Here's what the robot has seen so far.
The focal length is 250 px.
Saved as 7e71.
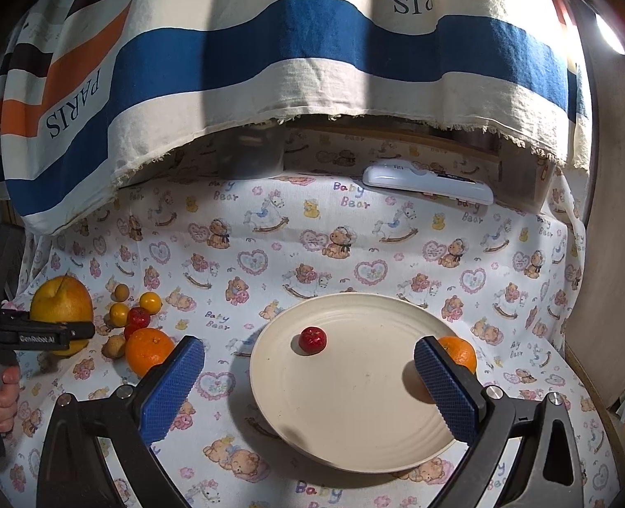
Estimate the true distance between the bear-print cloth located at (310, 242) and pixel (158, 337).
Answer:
approximately 17.9 centimetres
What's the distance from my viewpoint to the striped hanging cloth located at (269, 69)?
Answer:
approximately 15.6 centimetres
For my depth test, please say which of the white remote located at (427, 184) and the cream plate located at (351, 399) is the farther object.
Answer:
the white remote
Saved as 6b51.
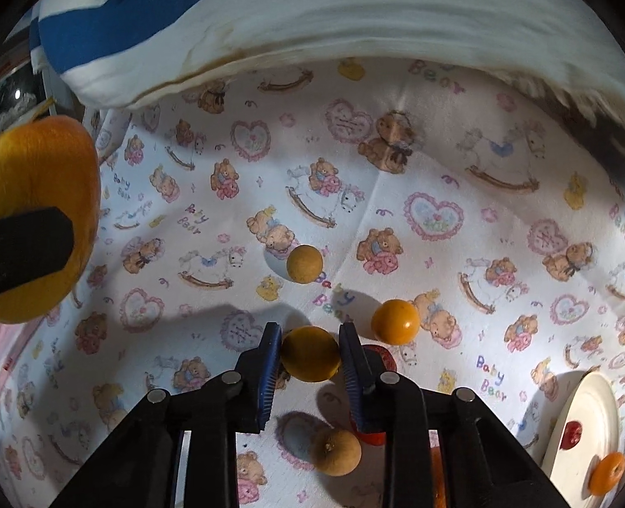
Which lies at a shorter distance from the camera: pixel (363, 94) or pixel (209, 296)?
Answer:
pixel (363, 94)
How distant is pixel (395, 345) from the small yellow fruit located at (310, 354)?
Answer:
approximately 5.4 centimetres
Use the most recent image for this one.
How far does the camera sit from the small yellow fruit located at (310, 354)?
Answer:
approximately 11.0 centimetres
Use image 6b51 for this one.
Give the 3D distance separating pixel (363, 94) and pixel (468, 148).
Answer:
approximately 5.9 centimetres
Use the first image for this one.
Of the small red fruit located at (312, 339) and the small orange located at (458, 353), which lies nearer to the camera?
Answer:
the small orange
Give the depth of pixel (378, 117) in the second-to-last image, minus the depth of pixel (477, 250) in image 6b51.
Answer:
22.6 centimetres
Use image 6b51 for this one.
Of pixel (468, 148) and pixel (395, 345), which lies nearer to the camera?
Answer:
pixel (468, 148)
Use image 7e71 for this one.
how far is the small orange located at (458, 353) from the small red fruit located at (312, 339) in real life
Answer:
approximately 12.9 centimetres
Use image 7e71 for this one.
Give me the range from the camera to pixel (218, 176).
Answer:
approximately 27.0 centimetres
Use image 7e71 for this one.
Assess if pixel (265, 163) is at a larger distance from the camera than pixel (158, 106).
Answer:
yes
